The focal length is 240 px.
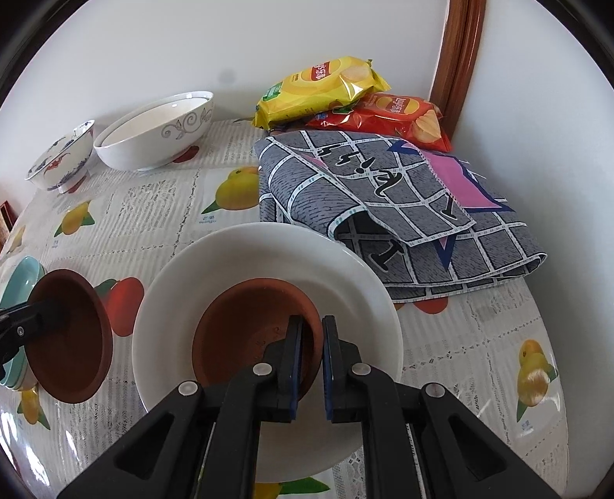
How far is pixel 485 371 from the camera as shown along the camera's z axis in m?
0.129

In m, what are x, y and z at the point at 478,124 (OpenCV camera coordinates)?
(0.328, -0.249, 0.331)

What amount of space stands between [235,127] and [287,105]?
0.392 ft

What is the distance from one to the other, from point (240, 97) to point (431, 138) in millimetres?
335

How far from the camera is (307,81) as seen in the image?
10.76 inches

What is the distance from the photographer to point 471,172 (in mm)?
221

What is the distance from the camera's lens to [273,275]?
0.132 m

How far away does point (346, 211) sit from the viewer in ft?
0.360

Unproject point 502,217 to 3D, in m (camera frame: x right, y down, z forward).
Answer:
(0.194, -0.035, 0.178)

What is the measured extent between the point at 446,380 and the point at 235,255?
16.1 cm

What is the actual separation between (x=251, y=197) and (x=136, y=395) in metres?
0.203

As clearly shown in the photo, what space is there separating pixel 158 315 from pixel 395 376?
0.366ft

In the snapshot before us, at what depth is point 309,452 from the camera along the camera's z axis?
2.74 inches

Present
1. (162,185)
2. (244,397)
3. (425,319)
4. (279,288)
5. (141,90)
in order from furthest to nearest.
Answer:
(141,90)
(162,185)
(425,319)
(279,288)
(244,397)

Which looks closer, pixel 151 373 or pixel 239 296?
pixel 151 373

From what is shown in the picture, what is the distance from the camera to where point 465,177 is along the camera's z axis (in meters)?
0.214

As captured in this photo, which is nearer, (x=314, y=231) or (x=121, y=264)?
(x=314, y=231)

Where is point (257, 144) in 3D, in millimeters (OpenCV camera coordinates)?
(-50, -106, 223)

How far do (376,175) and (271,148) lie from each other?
3.88 inches

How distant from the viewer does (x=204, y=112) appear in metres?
0.257

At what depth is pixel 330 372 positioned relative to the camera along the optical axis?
0.077 m

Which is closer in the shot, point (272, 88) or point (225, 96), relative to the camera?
point (272, 88)

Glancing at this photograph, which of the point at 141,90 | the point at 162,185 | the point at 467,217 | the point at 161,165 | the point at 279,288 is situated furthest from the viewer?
the point at 141,90
